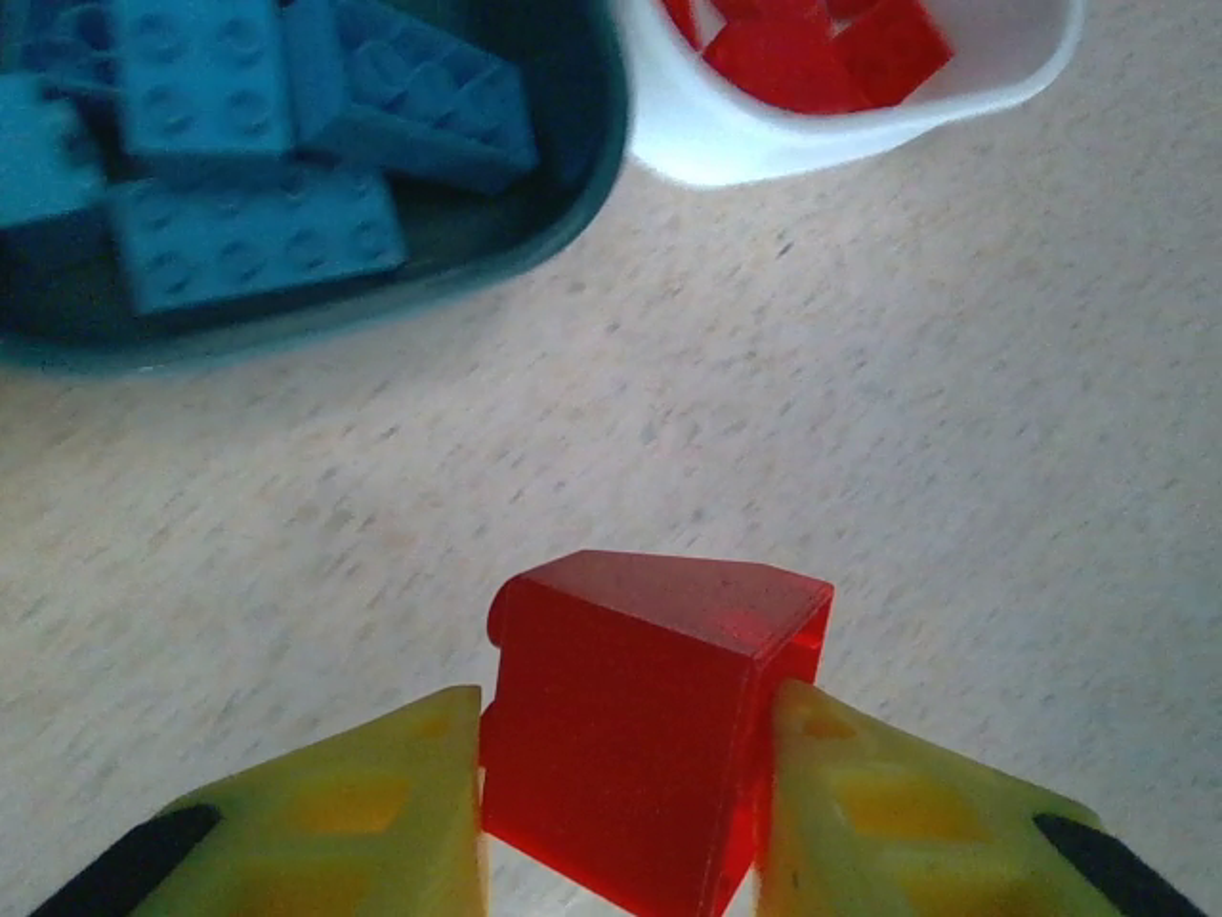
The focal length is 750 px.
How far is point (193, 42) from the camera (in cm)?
16.0
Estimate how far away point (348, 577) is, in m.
0.209
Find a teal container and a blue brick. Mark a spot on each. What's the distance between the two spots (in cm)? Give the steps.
Teal container: at (69, 319), depth ~ 18.5 cm
Blue brick: at (392, 94), depth ~ 17.5 cm
Gap across the image ~ 9.9 cm
Depth gap = 18.5 - 17.5 = 1.0 cm
Total distance = sqrt(gap across the image**2 + depth gap**2) = sqrt(9.9**2 + 1.0**2) = 10.0 cm
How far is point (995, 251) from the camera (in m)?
0.302
